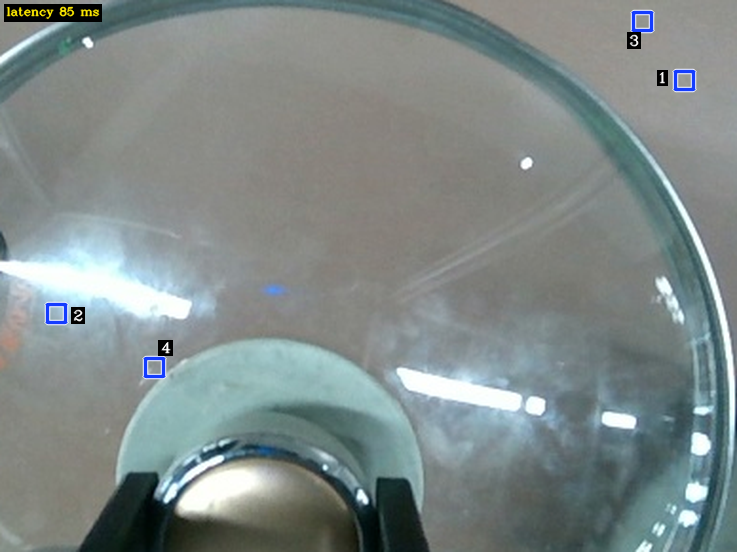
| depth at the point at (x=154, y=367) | 20.1 centimeters. |
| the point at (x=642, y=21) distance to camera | 40.4 centimeters. |
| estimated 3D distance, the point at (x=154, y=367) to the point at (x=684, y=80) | 34.0 centimeters. |
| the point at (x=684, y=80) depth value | 41.2 centimeters. |
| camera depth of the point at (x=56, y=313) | 19.5 centimeters. |
